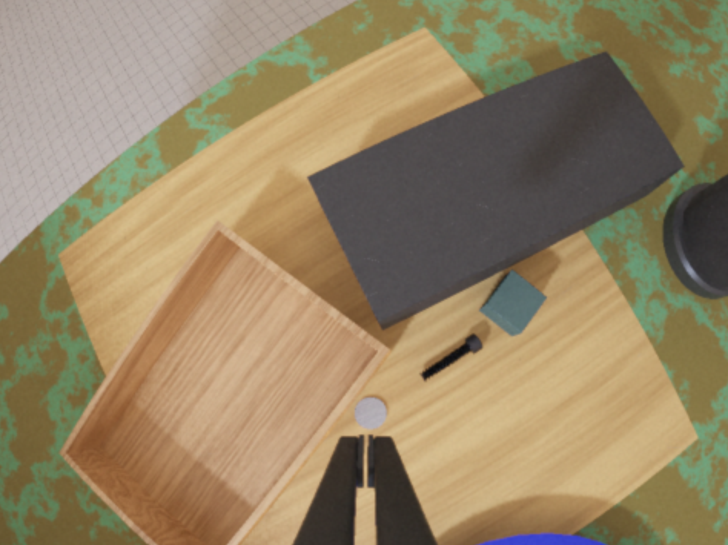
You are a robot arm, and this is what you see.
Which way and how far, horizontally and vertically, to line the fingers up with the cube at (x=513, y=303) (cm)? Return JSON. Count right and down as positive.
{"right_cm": 9.3, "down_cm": -2.3}
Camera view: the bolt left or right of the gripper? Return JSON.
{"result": "right"}
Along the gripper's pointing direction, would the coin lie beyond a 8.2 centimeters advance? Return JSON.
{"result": true}
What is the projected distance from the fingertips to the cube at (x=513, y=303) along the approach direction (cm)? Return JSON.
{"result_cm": 15.2}
